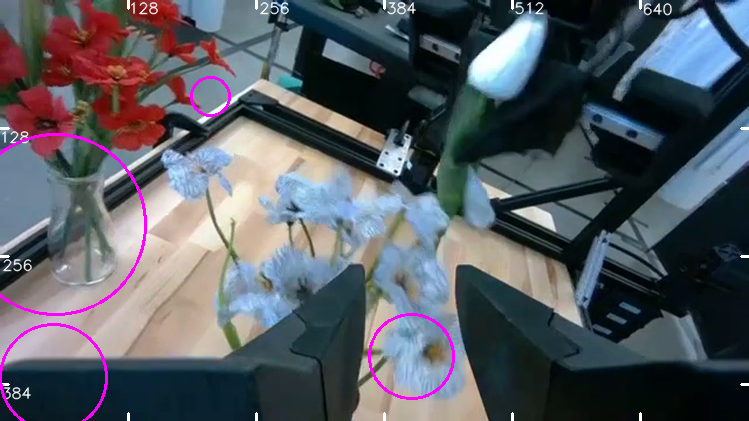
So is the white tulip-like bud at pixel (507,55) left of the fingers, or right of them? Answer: right
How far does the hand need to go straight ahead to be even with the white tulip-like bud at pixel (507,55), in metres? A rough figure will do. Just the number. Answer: 0.12
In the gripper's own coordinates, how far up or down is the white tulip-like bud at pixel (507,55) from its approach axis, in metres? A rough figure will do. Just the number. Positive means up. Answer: 0.07
